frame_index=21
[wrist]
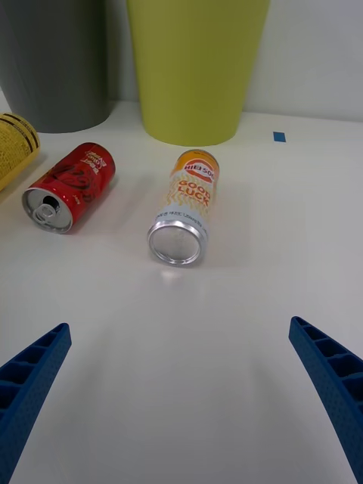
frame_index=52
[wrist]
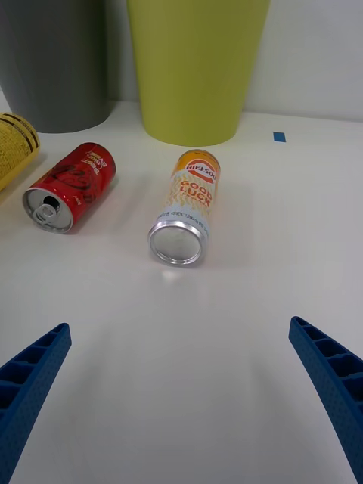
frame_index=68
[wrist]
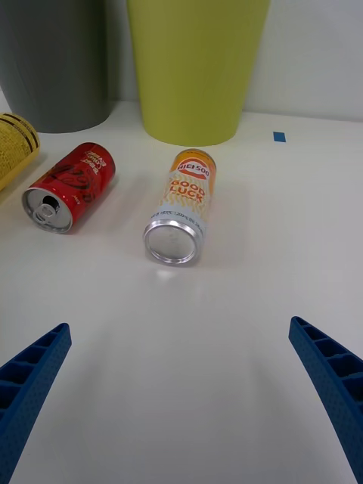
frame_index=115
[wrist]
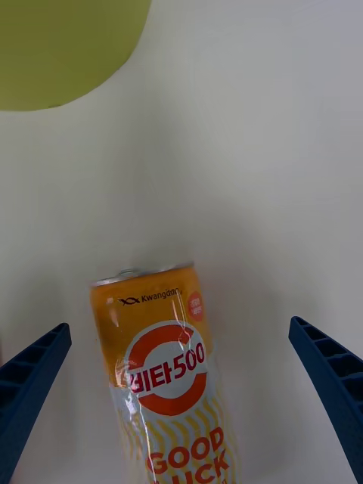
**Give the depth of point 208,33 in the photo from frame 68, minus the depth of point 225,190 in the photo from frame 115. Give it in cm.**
16.3 cm

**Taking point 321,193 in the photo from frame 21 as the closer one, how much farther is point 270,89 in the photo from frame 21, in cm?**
16.4 cm

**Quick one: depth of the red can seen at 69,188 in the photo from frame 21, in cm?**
27.8 cm

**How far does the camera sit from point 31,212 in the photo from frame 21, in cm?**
29.4 cm

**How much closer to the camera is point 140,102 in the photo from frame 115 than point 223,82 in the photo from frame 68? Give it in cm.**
20.8 cm

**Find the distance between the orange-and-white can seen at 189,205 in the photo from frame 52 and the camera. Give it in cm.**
25.6 cm

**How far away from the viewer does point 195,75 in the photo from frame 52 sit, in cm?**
37.6 cm

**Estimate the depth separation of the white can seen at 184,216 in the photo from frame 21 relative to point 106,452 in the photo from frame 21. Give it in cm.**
7.6 cm

